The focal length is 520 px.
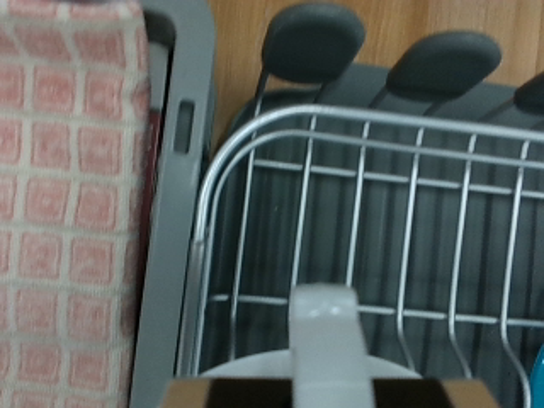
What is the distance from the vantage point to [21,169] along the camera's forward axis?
0.221 meters

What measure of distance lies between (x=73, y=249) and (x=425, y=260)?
0.202 meters

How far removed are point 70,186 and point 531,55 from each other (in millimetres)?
302

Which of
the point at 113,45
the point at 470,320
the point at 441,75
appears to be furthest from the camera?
the point at 470,320

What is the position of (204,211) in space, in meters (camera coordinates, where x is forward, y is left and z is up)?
(0.208, 0.031, -0.003)

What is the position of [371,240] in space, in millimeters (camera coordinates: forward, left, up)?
(313, -55, -23)

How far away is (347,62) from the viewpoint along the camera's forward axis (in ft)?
0.732

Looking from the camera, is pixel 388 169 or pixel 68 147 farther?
pixel 388 169

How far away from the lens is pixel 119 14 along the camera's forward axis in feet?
0.635

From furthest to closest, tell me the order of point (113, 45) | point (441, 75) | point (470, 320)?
point (470, 320) → point (441, 75) → point (113, 45)

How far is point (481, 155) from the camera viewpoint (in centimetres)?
25.6

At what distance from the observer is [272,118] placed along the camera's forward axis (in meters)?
0.213

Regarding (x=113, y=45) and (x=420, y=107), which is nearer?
(x=113, y=45)

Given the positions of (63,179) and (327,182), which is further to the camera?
(327,182)

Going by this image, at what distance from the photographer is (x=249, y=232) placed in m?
0.304

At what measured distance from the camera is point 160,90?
238 mm

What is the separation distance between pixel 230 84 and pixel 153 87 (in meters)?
0.094

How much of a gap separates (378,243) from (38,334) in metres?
0.188

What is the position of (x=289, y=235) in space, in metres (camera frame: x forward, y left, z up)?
(0.307, -0.005, -0.019)

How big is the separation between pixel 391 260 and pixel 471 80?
125 mm

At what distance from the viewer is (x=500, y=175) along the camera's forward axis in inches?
12.80

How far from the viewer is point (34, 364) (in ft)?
0.736

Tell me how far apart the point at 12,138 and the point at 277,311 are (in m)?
0.166
